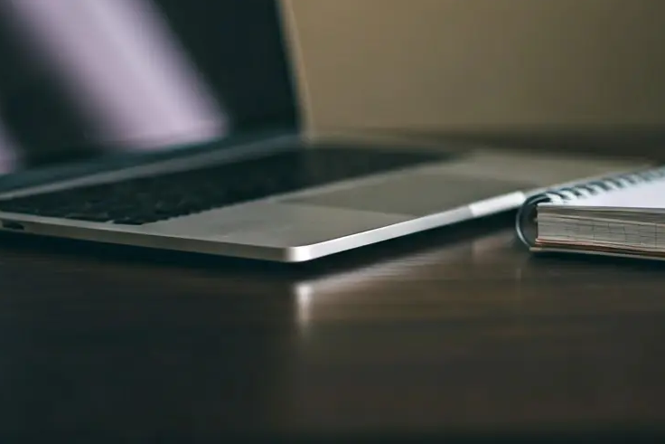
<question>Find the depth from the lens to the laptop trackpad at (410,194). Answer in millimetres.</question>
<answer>That's 973 millimetres.</answer>
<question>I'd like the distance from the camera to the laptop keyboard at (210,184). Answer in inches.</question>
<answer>39.6 inches from the camera.</answer>
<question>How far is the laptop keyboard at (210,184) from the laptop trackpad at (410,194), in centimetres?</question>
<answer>Close to 9.4 centimetres.</answer>
